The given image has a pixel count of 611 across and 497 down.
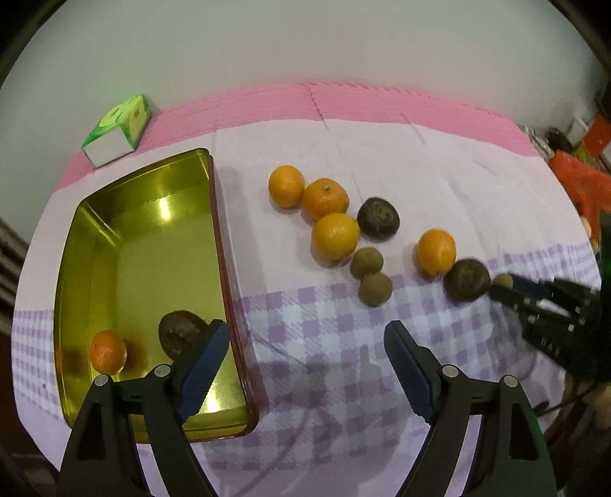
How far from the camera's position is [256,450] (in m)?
0.12

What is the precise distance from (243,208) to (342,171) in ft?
0.36

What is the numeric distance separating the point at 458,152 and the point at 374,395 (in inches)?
13.56

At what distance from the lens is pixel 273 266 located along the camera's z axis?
186 millimetres

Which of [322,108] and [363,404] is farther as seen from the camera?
[322,108]

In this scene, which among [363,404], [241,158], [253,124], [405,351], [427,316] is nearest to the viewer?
[405,351]

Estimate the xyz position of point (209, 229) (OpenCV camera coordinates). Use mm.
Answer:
(-87, -26, 200)

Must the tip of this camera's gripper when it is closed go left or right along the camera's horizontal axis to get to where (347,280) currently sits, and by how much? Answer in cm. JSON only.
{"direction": "right", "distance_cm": 3.3}

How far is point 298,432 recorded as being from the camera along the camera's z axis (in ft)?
0.42

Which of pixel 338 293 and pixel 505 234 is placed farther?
pixel 505 234

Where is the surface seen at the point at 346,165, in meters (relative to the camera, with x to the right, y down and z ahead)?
(0.045, -0.103, 0.243)

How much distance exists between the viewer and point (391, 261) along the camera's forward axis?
0.19 meters

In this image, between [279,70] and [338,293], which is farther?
[279,70]

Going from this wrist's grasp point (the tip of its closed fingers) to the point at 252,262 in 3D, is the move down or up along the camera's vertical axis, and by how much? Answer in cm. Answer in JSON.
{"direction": "up", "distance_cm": 3.1}

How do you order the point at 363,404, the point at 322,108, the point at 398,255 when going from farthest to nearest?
the point at 322,108 → the point at 398,255 → the point at 363,404

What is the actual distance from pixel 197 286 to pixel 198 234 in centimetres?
5.1

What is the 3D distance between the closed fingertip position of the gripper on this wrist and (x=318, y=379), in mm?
52

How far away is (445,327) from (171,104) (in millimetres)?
532

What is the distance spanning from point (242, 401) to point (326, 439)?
2.56 inches

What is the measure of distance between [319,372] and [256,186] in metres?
0.18

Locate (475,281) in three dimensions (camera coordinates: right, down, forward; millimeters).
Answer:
(137, 18, 153)

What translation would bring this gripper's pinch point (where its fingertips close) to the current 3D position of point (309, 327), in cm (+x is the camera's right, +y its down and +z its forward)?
(0.3, 1.4, 3.4)

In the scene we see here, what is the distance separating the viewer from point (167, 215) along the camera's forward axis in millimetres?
206

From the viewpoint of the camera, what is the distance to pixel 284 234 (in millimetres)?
200

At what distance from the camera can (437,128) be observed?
0.31m

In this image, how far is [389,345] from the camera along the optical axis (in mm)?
104

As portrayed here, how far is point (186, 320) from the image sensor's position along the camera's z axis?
0.434ft
